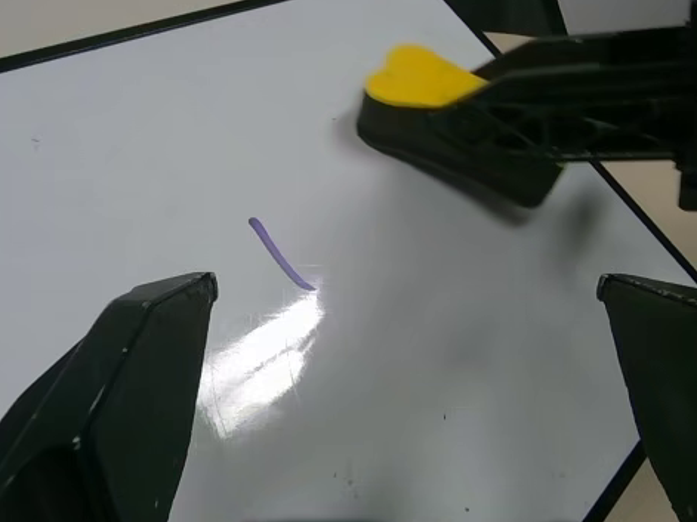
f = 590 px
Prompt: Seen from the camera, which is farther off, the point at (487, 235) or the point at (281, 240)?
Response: the point at (487, 235)

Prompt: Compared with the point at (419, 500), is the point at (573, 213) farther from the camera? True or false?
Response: true

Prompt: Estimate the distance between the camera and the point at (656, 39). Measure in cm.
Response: 15.4 cm

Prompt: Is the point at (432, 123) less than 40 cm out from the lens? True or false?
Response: true

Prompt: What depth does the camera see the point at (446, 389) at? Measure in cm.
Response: 16.3 cm

